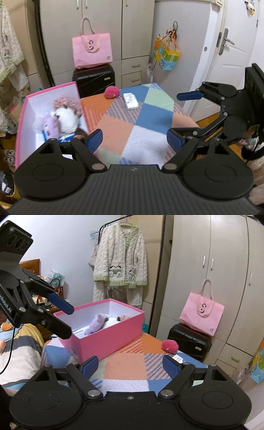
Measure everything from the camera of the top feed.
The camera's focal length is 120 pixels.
[INFO] the small white packet at pixel (131, 101) vs the white door at pixel (231, 54) nearer: The small white packet
[INFO] the black suitcase at pixel (93, 80) distance to camera: 94.6cm
[INFO] the round pink pompom at pixel (112, 92) width: 6.5cm
[INFO] the round pink pompom at pixel (112, 92) camera distance: 48.5cm
[INFO] gripper opening for the small white packet at pixel (131, 101): 4.8cm
